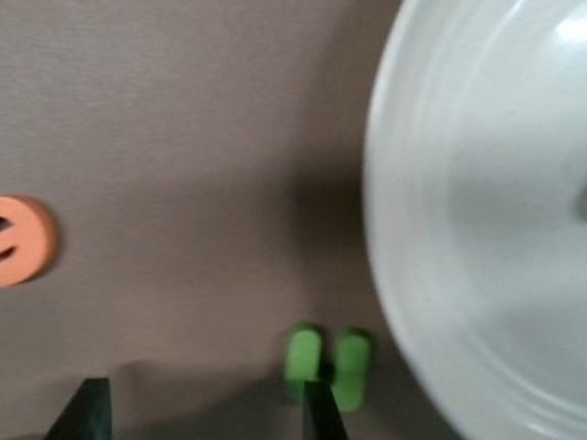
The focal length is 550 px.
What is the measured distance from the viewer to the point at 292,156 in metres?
0.159

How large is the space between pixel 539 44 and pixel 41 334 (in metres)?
0.166

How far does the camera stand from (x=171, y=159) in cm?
15.6

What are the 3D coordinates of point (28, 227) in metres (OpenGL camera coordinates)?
(-0.075, -0.002, -0.148)

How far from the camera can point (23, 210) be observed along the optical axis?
0.483 feet

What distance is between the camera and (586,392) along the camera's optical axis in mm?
169

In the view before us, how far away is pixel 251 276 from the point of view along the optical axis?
0.163 meters

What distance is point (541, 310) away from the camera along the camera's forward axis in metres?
0.167

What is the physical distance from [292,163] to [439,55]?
49 mm

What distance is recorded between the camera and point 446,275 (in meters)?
0.156

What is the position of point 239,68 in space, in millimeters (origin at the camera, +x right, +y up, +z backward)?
(-15, 43, -154)

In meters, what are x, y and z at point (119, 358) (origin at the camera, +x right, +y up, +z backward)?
(-0.053, -0.042, -0.164)

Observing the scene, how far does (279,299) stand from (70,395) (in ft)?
0.234

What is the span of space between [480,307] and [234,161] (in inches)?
3.22

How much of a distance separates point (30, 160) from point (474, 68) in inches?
5.02

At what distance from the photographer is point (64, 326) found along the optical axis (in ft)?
0.527

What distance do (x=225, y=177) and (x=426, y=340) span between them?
0.071m

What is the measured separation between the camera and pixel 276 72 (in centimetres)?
15.5
